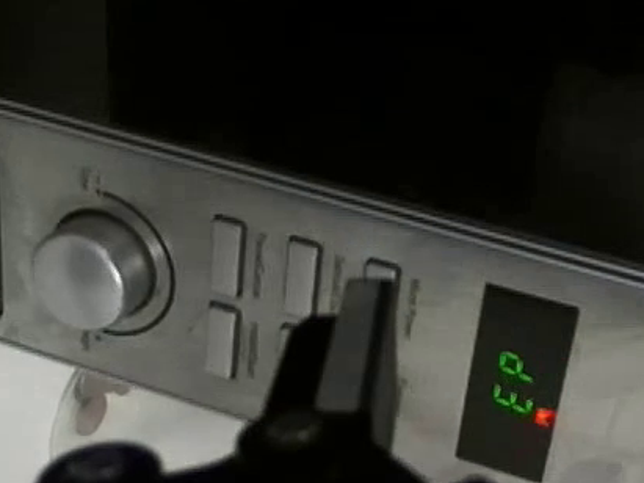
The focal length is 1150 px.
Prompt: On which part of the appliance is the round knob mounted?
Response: On the control panel

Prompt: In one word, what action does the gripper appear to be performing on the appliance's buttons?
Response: Pressing

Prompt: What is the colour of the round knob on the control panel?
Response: Silver-grey

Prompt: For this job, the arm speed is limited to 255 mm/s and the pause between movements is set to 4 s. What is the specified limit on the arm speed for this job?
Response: 255 mm/s

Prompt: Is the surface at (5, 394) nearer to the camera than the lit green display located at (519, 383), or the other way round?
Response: The lit green display located at (519, 383).

